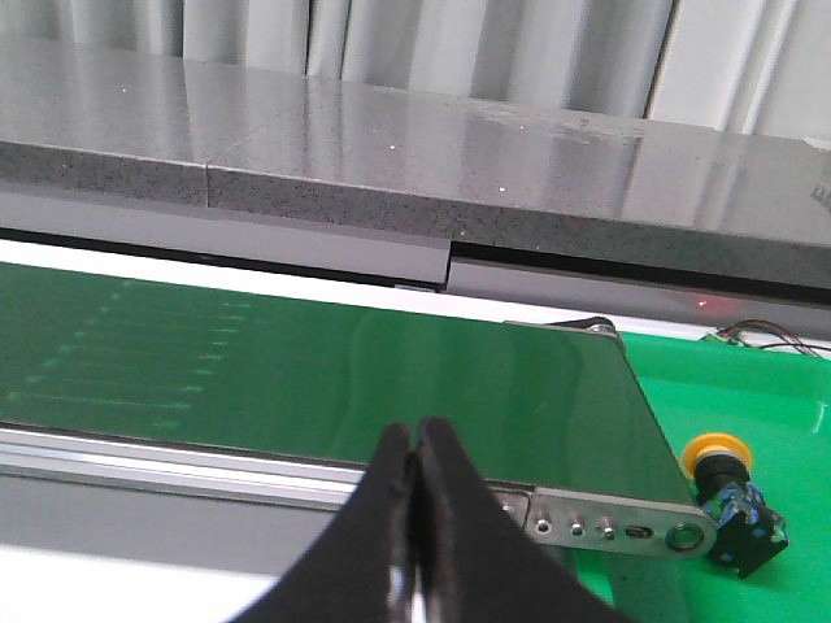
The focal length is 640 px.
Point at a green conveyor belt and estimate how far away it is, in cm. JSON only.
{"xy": [326, 377], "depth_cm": 33.6}
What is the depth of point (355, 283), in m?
0.602
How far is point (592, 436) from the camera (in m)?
0.317
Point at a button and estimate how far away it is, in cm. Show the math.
Position in the image: (730, 493)
Opposite edges: (697, 438), (760, 567)
Size in the image = sqrt((760 - 697)^2 + (567 - 438)^2) = 144 px
Physical size: about 7.8 cm
Distance from the camera = focal length * physical size / size in the image = 640 * 7.8 / 144 = 34.7 cm
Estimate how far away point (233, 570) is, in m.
0.307
